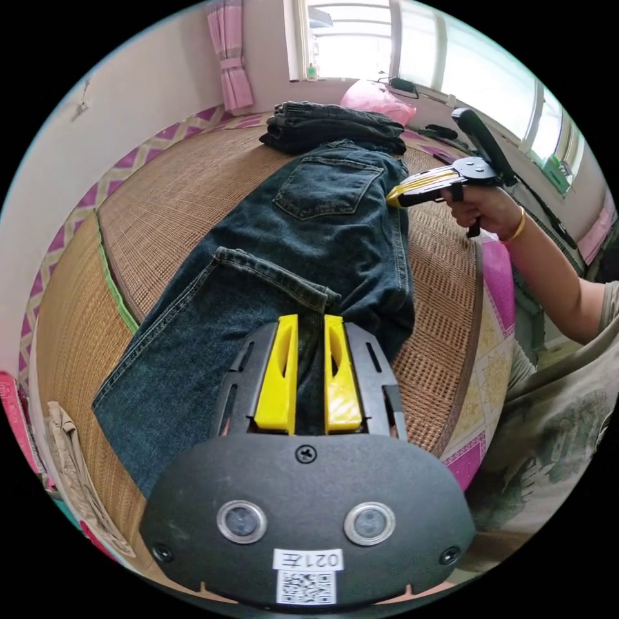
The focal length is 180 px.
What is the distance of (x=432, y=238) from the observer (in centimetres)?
36.3

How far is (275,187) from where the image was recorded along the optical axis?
0.349 meters

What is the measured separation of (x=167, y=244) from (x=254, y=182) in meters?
0.317

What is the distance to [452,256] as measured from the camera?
34.1 centimetres

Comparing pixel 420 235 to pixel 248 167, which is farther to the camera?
pixel 248 167

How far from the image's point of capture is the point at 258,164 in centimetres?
51.7

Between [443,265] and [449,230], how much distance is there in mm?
153

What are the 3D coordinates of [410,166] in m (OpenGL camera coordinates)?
(0.404, 0.609, -0.522)

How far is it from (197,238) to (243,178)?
28.6cm

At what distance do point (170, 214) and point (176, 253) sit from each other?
0.797ft

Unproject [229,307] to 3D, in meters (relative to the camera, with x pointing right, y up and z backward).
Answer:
(-0.121, 0.013, -0.256)

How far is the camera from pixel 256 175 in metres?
0.477

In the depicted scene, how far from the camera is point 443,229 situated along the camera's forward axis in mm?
377

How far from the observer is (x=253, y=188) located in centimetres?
44.3

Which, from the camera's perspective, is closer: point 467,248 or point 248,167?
point 467,248

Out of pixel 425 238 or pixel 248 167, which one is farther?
pixel 248 167

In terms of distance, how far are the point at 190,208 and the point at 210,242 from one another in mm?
301

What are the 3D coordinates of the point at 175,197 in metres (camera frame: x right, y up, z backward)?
(-0.514, 0.448, -0.484)

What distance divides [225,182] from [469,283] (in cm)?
77.3

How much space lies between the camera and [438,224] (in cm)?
38.4

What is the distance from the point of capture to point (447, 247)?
35.3cm
